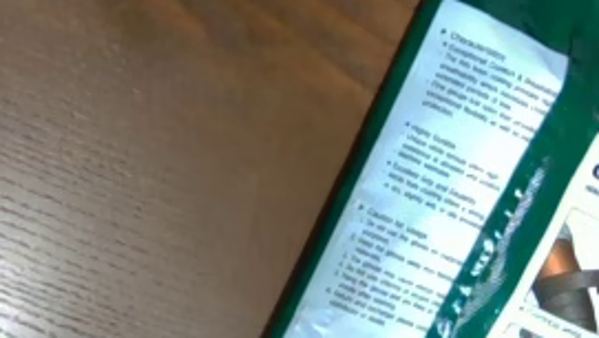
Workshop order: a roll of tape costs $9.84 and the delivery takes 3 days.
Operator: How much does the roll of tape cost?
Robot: The roll of tape costs $9.84.
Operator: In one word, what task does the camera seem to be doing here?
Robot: Inspecting
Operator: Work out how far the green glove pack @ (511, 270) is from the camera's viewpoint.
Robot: Approximately 0.271 metres.
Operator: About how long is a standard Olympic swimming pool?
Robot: 50 metres
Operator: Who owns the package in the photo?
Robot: Can't tell from the photo
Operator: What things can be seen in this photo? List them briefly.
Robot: A green package and a wooden surface
